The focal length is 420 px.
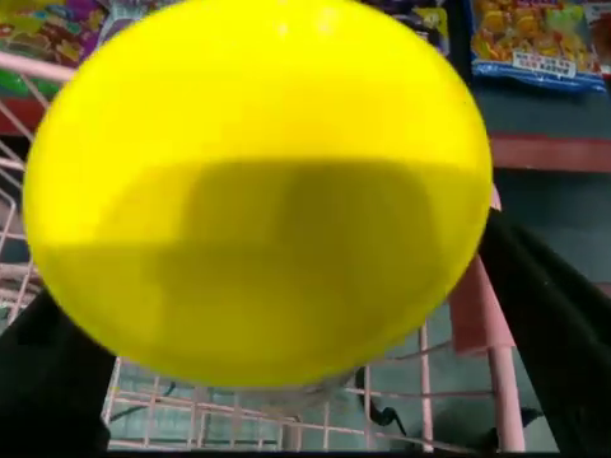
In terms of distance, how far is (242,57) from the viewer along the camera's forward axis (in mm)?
66

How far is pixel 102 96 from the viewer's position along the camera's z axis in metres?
0.064

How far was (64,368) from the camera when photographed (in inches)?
2.96

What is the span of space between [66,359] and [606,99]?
2.025 ft

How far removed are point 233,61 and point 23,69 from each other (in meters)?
0.134

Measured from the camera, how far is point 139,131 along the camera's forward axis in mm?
62

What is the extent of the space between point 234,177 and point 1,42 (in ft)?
1.557

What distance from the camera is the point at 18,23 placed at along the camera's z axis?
1.327 feet

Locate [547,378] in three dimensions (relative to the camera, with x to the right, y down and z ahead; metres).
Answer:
(0.053, 0.033, 0.093)

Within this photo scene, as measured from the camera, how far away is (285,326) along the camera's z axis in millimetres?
55

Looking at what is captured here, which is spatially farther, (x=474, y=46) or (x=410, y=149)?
(x=474, y=46)

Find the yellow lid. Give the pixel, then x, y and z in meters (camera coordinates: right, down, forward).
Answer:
[256,191], at (-0.007, -0.005, 0.060)

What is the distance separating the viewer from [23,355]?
73 mm

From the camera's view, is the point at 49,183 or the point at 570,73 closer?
the point at 49,183

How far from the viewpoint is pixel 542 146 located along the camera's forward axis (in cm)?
47.9

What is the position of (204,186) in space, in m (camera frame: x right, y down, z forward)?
(-0.015, -0.006, 0.060)

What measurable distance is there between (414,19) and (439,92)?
1.631 feet

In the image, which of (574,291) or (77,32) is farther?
(77,32)
